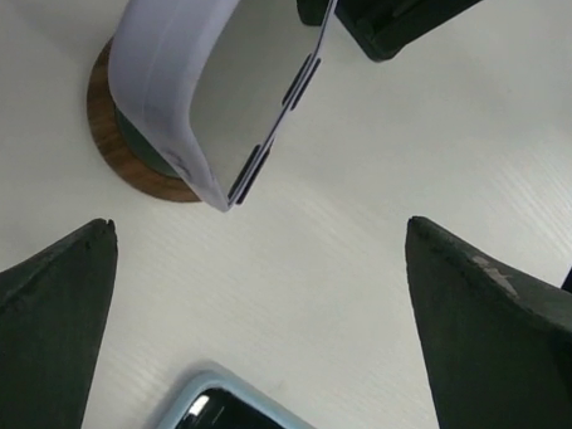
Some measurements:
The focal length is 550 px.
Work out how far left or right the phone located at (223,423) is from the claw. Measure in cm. 2 cm left to line up with the phone located at (223,423).
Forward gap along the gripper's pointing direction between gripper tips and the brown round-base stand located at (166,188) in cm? About 7 cm along the axis.
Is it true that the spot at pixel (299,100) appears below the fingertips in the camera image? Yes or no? No.
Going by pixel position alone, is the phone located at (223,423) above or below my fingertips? The phone located at (223,423) appears below the fingertips in the frame.
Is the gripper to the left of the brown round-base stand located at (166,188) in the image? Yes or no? no
